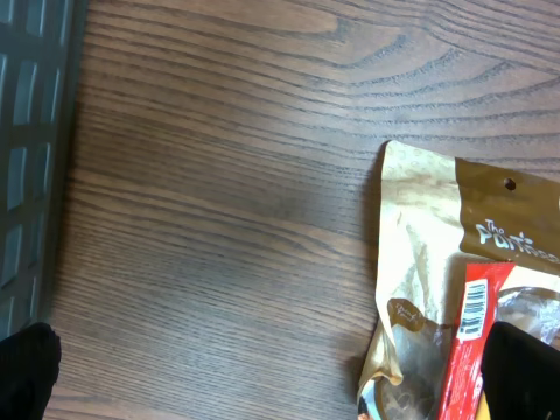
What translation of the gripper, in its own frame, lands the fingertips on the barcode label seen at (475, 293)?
Right 11.2 centimetres, down 5.4 centimetres and forward 8.8 centimetres.
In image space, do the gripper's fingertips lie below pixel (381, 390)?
No.
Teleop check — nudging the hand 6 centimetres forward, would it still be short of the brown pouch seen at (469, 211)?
Yes.
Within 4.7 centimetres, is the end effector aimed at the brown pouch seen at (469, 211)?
No.
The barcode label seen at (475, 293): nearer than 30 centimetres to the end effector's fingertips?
Yes.
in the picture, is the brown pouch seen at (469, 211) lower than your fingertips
No.
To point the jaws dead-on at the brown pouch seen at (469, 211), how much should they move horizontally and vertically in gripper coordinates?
Right 11.6 centimetres and down 2.1 centimetres.
